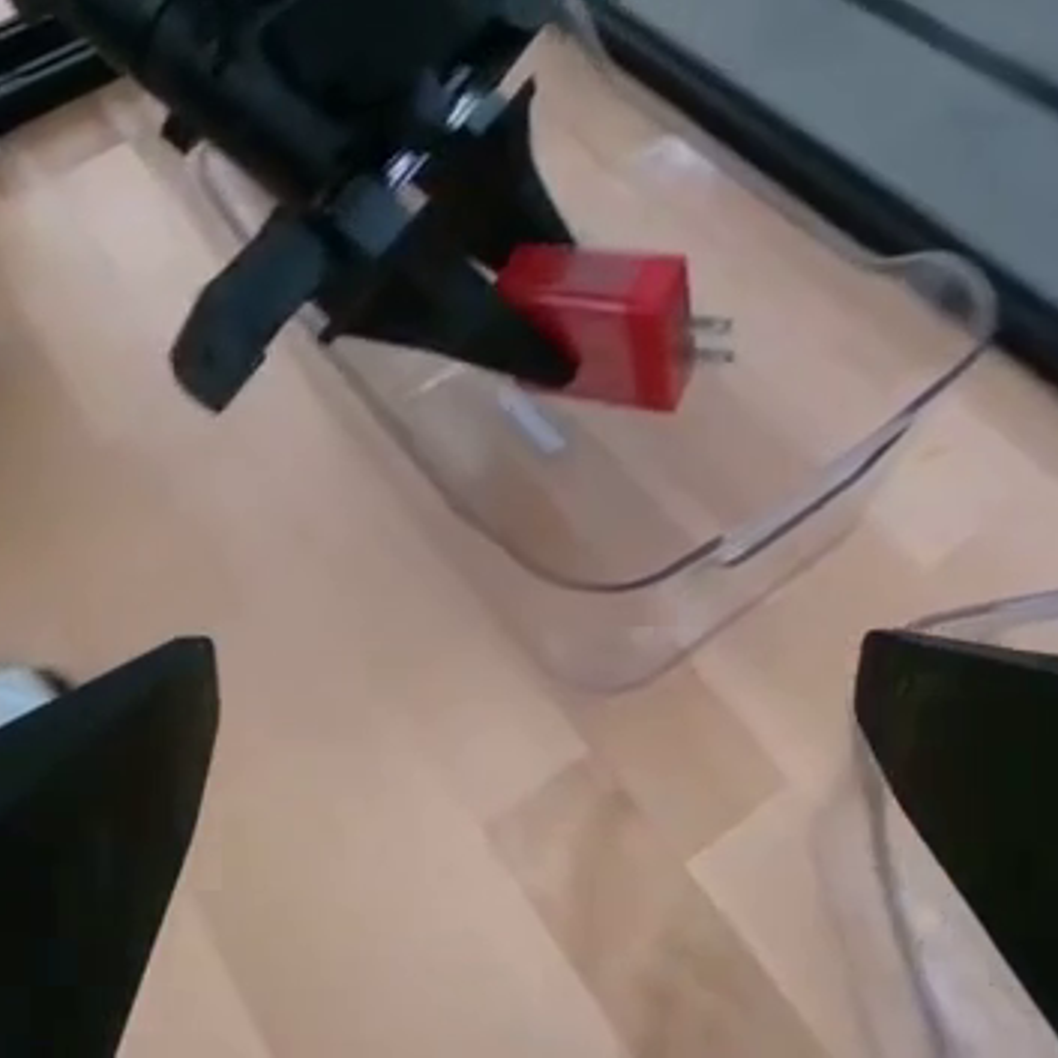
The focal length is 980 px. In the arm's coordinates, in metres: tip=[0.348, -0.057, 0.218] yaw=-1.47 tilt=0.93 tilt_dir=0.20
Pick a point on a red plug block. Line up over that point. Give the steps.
Red plug block: pixel (603, 298)
Going straight down, the gripper lands at: (593, 971)
Error right in the picture ≈ 0.019 m
Error up in the picture ≈ 0.165 m
Picture right, in the arm's axes = (cos(yaw), sin(yaw)) = (cos(-1.47), sin(-1.47)) = (0.101, -0.995)
Picture up, in the arm's axes = (-sin(yaw), cos(yaw)) = (0.995, 0.101)
Move = error right × picture right + error up × picture up = 0.019 × (0.101, -0.995) + 0.165 × (0.995, 0.101) = (0.166, -0.002) m
Target = tip + move = (0.348, -0.057) + (0.166, -0.002) = (0.514, -0.059) m
Length of the move = √(0.166² + (-0.002)²) = 0.166 m
Lined up to begin with (within 0.02 m)? 0.166 ≥ 0.02, so no
